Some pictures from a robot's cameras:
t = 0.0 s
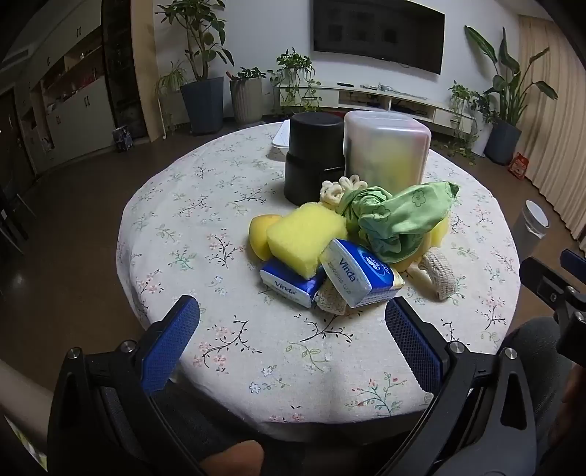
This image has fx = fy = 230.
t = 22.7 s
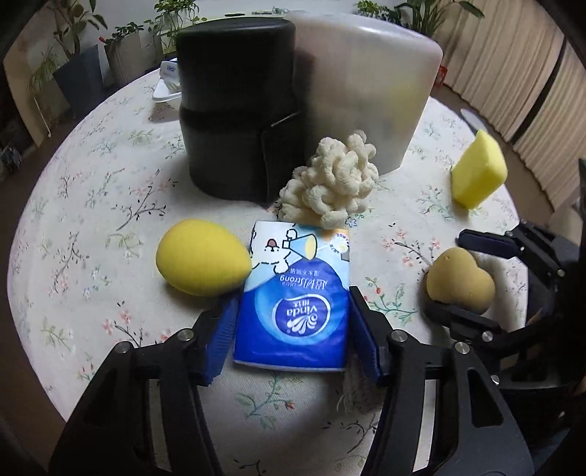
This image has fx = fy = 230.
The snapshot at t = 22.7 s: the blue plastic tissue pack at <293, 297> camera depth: 10 cm
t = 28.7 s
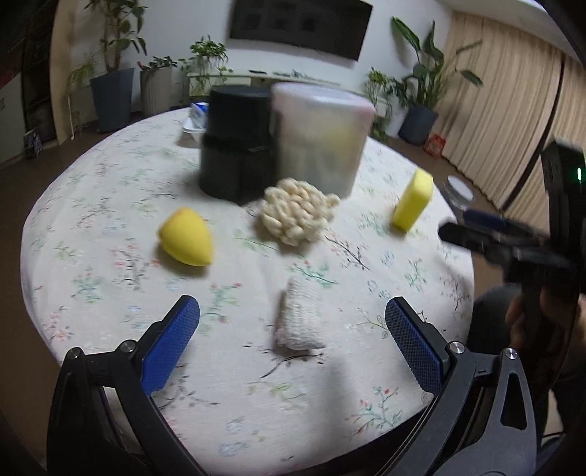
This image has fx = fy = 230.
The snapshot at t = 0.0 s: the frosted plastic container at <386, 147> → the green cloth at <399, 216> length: 11 cm
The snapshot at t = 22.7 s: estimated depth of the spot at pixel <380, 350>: 7 cm
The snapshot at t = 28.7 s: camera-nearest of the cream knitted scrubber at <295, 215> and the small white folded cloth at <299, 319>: the small white folded cloth
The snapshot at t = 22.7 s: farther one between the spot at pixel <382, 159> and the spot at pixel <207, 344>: the spot at pixel <382, 159>
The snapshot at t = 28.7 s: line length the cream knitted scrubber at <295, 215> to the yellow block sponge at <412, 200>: 14 cm
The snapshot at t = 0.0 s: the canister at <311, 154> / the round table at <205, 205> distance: 17 cm
